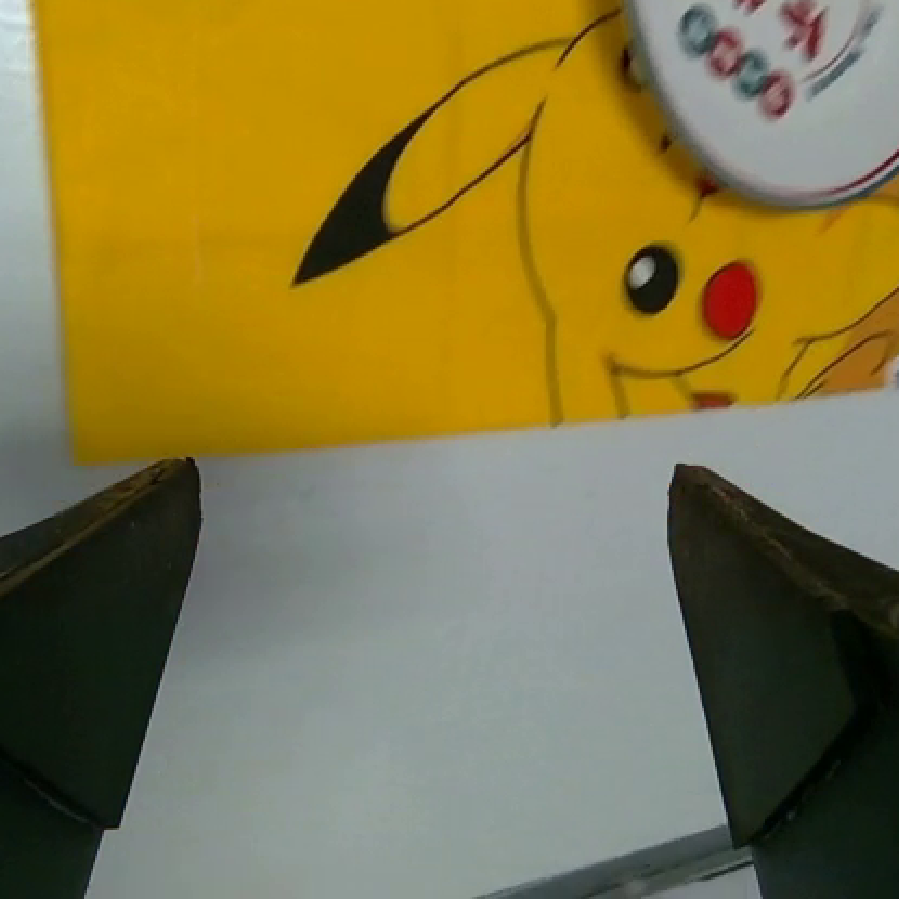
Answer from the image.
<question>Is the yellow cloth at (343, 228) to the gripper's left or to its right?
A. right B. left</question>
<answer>B. left</answer>
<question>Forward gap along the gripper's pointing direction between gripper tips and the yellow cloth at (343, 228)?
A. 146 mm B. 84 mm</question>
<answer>A. 146 mm</answer>
